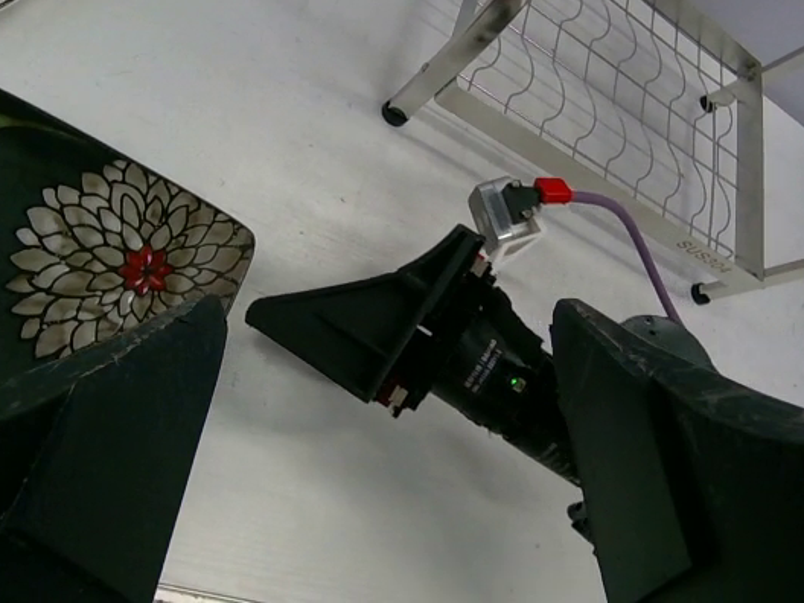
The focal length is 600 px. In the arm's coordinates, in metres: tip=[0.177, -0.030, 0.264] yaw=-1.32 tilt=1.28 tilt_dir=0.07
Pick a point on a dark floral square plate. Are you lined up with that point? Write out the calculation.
Dark floral square plate: at (64, 244)
Spot straight below the gripper: (182, 395)
Offset right in the image ~ -0.077 m
Offset up in the image ~ 0.080 m
Image right, in the arm's axes = (cos(yaw), sin(yaw)) = (cos(-1.32), sin(-1.32)) = (0.248, -0.969)
Image up, in the arm's axes = (-sin(yaw), cos(yaw)) = (0.969, 0.248)
Move = offset right * image right + offset up * image up = -0.077 * (0.248, -0.969) + 0.080 * (0.969, 0.248) = (0.058, 0.094) m
New position = tip + move = (0.177, -0.030) + (0.058, 0.094) = (0.235, 0.064) m
Length of the move = sqrt(0.058**2 + 0.094**2) = 0.110 m
Lined up (within 0.02 m)? 0.110 >= 0.02, so no
